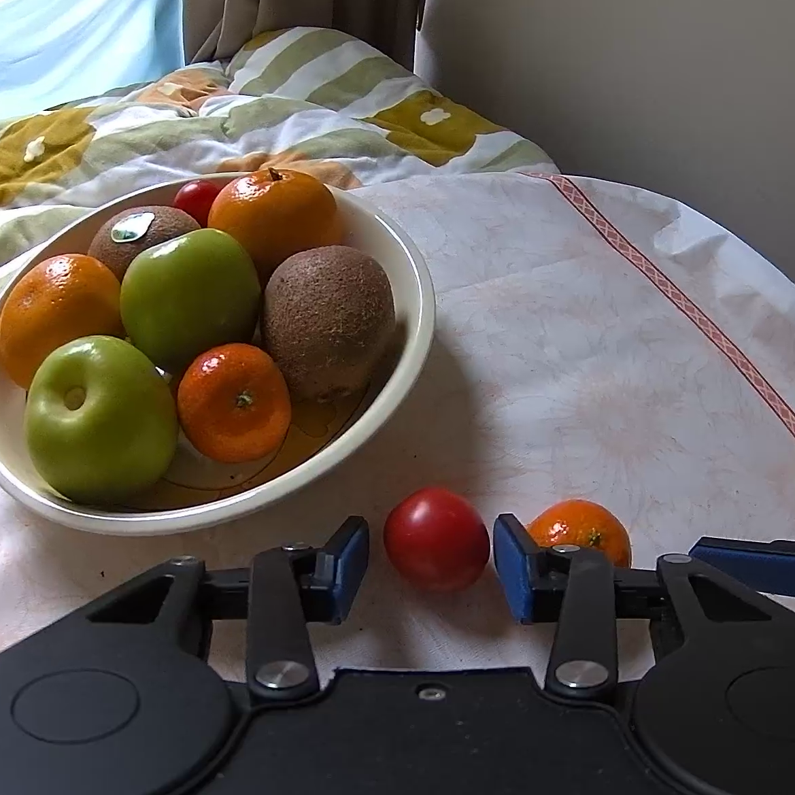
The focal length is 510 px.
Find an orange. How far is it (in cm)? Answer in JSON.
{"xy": [234, 406], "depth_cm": 15.1}
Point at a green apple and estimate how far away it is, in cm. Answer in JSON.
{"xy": [101, 430], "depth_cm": 12.3}
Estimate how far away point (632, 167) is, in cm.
79.0
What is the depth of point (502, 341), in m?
0.23
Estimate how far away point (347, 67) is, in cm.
80.9
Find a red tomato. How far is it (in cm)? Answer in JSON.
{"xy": [434, 535], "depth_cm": 13.9}
